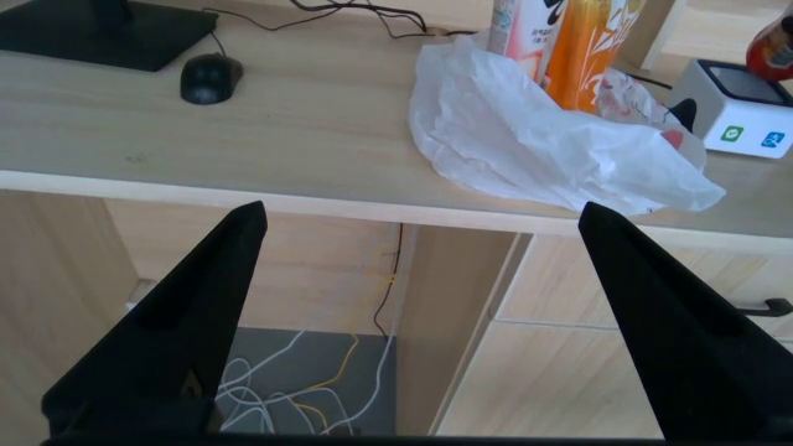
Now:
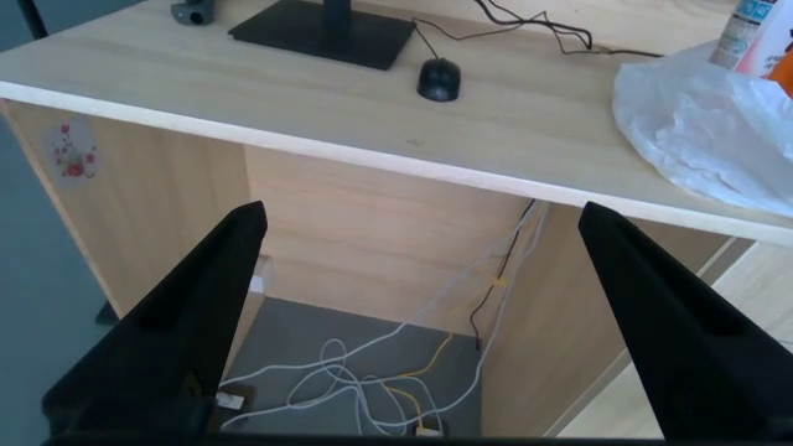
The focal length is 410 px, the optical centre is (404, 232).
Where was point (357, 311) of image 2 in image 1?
[261, 324]
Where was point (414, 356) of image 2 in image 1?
[323, 364]
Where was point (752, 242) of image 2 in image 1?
[530, 236]
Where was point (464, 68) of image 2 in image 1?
[258, 63]
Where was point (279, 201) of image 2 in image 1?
[143, 219]
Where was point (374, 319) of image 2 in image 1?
[281, 330]
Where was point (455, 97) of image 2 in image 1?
[226, 97]
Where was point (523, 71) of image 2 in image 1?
[332, 61]
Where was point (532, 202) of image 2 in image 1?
hidden
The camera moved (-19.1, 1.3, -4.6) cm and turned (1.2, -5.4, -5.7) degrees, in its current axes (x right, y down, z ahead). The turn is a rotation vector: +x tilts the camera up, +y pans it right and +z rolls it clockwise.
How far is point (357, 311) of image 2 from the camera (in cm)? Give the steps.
In image 1: (261, 324)
Lens distortion: small
With the camera's turn undone = (261, 324) rotated by (-1.2, 5.4, 5.7) degrees = (294, 318)
Shift in x = 294 - 357 = -63 px
Pixels from centre = 294 - 404 = -110 px
Depth = (focal length * move right - pixels from centre * move ahead) / shift = (410 * (-19.1) - (-110) * (-4.6)) / (-63) = (-7831 - 506) / (-63) = -8337 / (-63) = 132.3 cm
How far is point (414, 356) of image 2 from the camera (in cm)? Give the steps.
In image 1: (323, 364)
Lens distortion: small
With the camera's turn undone = (323, 364) rotated by (-1.2, 5.4, 5.7) degrees = (349, 365)
Shift in x = 349 - 414 = -65 px
Pixels from centre = 349 - 404 = -55 px
Depth = (focal length * move right - pixels from centre * move ahead) / shift = (410 * (-19.1) - (-55) * (-4.6)) / (-65) = (-7831 - 253) / (-65) = -8084 / (-65) = 124.4 cm
